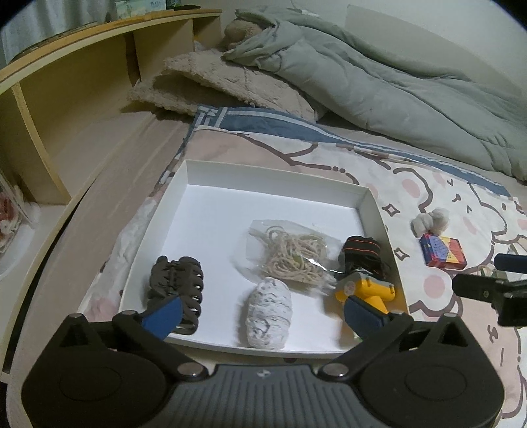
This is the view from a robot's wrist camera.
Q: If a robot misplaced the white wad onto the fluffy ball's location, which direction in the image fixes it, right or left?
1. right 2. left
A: 2
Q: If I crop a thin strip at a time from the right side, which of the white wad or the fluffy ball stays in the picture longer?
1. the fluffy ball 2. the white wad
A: 2
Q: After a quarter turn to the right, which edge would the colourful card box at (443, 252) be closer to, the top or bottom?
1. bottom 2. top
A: 1
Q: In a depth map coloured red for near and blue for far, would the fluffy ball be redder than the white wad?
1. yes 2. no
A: 2
